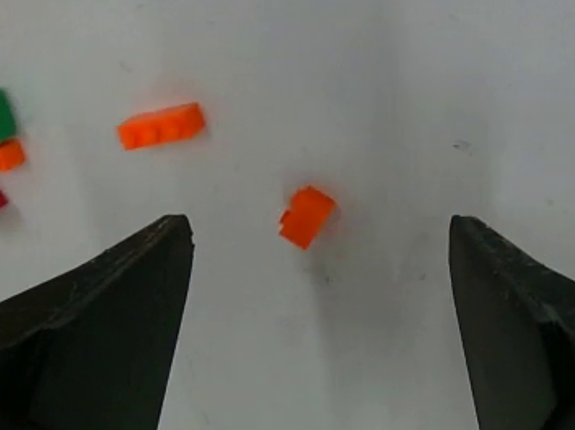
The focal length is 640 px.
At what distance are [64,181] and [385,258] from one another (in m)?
0.11

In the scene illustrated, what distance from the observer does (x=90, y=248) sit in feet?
0.76

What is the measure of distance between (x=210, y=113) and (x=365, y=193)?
0.166ft

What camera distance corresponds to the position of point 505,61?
149mm

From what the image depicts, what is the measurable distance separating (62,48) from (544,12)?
137mm

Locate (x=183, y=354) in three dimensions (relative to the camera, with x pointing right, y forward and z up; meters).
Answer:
(-0.038, 0.243, -0.051)

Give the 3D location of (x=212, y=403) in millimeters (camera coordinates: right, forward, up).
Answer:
(-28, 252, -71)

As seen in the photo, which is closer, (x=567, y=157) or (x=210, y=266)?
(x=567, y=157)

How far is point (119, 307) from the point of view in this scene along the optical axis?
0.11m

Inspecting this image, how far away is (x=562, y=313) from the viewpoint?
0.09m

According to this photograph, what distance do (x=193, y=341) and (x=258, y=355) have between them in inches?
0.99

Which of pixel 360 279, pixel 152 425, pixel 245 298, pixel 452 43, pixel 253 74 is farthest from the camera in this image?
pixel 245 298

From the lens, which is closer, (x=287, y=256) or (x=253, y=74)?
(x=253, y=74)

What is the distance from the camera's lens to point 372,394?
0.726ft

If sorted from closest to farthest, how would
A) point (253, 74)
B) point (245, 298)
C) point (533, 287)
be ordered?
1. point (533, 287)
2. point (253, 74)
3. point (245, 298)

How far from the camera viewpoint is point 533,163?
160 mm

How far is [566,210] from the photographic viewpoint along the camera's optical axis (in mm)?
163

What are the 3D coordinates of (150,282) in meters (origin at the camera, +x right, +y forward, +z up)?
(-0.026, 0.126, -0.013)

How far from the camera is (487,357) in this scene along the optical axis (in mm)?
110

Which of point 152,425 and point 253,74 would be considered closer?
point 152,425

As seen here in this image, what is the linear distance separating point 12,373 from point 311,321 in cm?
14.4

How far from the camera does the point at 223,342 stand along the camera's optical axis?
0.23 meters

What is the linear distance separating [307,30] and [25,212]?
0.13m
